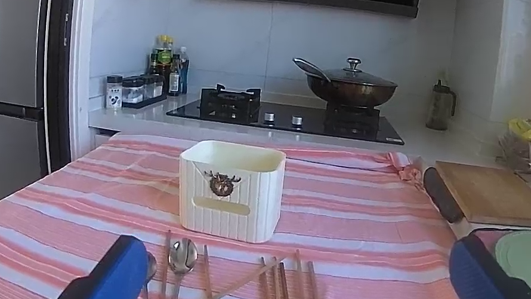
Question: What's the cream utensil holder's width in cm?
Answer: 16.8cm

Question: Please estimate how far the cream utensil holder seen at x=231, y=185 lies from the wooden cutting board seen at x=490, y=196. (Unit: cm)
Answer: 50.1cm

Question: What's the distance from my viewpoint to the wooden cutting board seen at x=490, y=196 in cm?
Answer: 65.5cm

